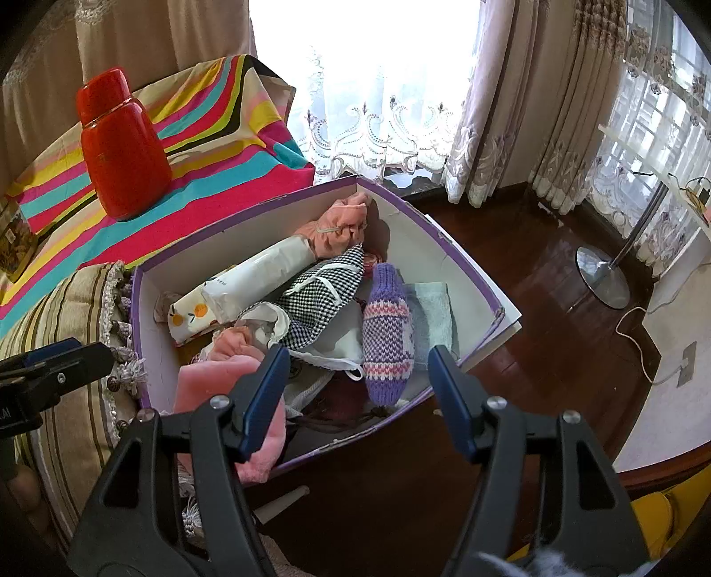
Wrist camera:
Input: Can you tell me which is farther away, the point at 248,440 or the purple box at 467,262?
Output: purple box at 467,262
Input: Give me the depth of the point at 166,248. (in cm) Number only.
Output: 24.2
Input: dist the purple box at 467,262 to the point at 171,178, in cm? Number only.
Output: 44.2
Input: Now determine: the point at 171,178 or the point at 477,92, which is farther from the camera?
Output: point at 477,92
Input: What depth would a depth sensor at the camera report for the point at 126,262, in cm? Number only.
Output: 24.9
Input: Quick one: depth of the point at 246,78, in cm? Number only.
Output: 35.7
